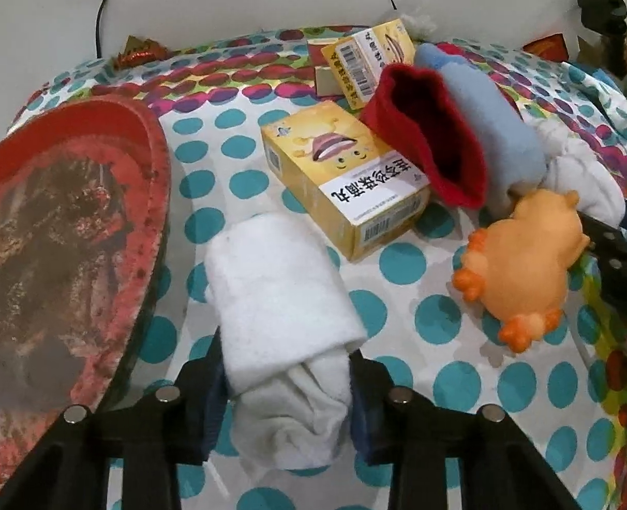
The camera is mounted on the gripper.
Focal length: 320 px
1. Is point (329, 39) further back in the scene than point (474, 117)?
Yes
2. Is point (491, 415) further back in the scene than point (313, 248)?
No
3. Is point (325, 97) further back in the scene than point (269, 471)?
Yes
